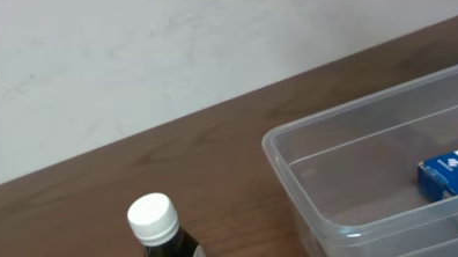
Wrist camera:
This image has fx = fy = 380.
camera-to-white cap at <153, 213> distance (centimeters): 23.7
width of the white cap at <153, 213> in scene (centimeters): 2.9
